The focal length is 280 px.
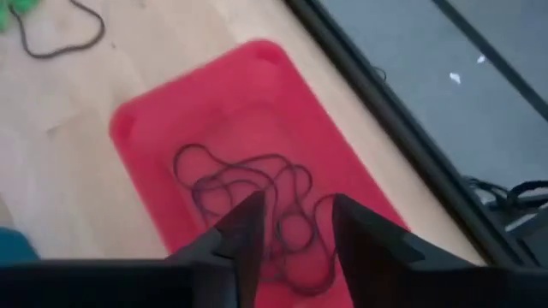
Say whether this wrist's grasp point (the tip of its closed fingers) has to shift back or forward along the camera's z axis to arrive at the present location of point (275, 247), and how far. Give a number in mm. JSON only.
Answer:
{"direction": "forward", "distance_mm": 110}

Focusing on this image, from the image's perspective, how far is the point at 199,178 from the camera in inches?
9.13

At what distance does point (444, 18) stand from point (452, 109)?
1.618 ft

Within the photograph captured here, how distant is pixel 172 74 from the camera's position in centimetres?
25.9

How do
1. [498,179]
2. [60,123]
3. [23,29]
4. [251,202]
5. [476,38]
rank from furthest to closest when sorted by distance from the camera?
[476,38] > [498,179] > [23,29] > [60,123] > [251,202]

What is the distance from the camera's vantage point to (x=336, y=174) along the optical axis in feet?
0.69

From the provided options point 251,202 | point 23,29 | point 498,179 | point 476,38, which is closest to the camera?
point 251,202

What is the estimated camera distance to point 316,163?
231 millimetres

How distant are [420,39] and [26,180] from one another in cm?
151.2

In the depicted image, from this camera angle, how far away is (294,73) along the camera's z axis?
7.56 inches

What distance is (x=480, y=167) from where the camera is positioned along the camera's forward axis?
113.4 cm

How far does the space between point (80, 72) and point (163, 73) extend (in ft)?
0.25

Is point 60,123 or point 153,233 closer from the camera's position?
point 153,233

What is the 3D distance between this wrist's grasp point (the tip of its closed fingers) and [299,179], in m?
0.13

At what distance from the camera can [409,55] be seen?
1277 mm

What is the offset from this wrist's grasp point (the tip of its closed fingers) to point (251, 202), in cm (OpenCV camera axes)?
(-1.9, -0.3, -1.6)

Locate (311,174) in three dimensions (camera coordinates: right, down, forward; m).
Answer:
(0.030, 0.016, 0.234)

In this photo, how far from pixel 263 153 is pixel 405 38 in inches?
53.27

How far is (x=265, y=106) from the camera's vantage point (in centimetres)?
24.9

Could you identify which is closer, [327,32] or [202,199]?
[202,199]

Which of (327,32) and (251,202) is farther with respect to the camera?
(327,32)

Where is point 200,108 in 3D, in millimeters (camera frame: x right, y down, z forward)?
(-58, -36, 216)

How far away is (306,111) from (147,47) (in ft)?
0.57

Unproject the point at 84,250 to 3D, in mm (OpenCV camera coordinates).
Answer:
(-149, 74, 215)

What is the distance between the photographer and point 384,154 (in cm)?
24.3

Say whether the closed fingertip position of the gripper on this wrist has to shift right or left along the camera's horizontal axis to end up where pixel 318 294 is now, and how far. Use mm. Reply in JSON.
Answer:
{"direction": "right", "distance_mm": 22}

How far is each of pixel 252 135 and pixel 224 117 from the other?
2.9cm
